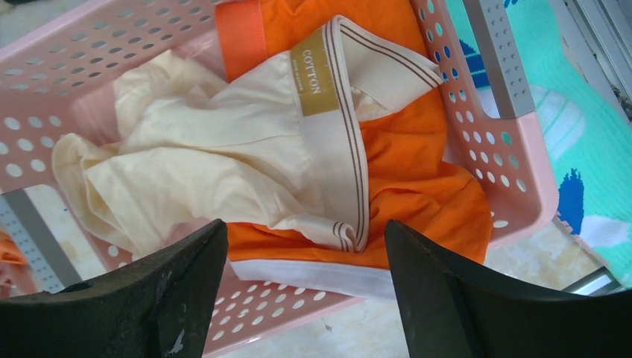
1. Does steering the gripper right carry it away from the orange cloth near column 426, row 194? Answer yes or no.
No
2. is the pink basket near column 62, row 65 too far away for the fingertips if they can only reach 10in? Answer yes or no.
No
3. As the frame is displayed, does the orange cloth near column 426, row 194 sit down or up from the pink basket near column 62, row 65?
Down
